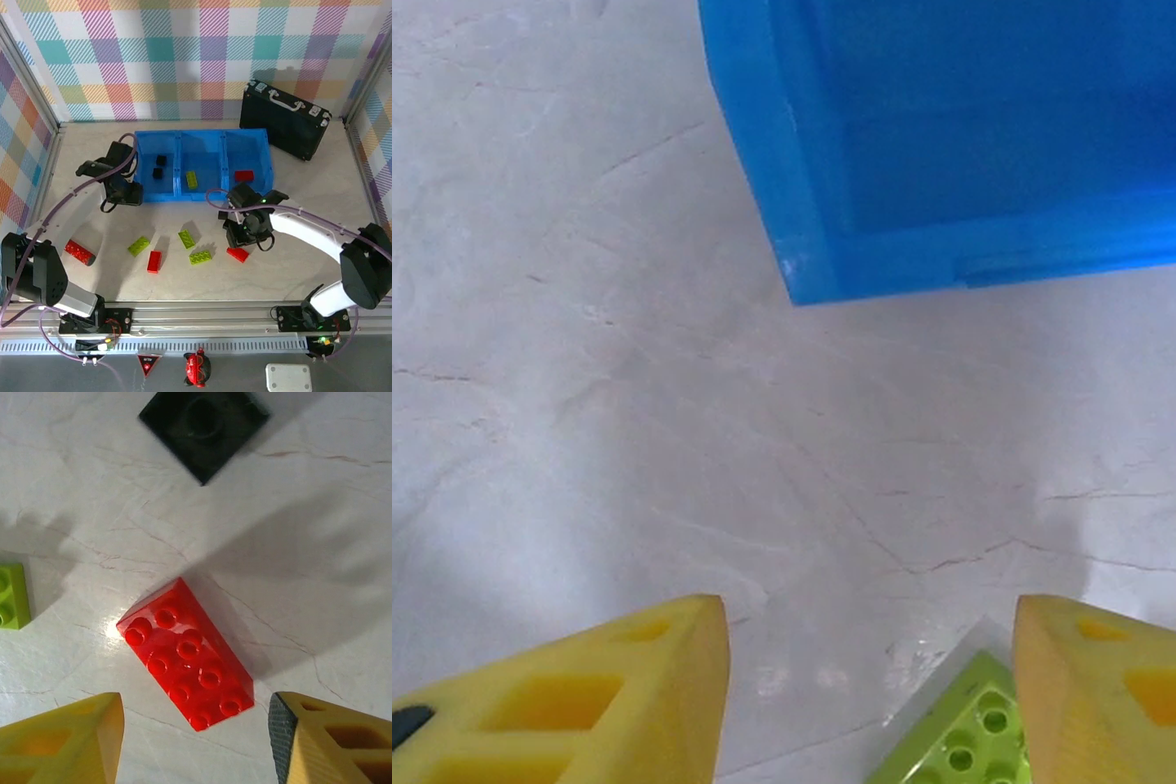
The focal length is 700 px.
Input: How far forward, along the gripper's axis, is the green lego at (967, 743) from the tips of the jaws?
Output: ~0.071 m
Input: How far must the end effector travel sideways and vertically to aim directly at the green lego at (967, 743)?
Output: Right: 0.031 m, down: 0.122 m
